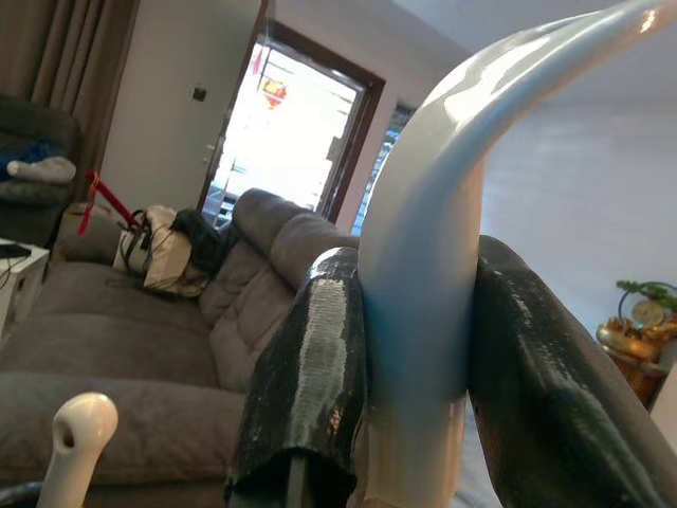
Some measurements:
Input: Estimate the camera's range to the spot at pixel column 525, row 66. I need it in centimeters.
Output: 6.4 cm
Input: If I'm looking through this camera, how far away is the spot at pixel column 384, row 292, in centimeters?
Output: 7.3 cm
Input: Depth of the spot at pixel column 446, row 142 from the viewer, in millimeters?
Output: 66 mm
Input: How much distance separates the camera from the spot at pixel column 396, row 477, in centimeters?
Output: 9.0 cm
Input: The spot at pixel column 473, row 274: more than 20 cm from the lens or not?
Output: no
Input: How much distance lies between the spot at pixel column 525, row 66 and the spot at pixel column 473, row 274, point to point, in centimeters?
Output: 3.4 cm
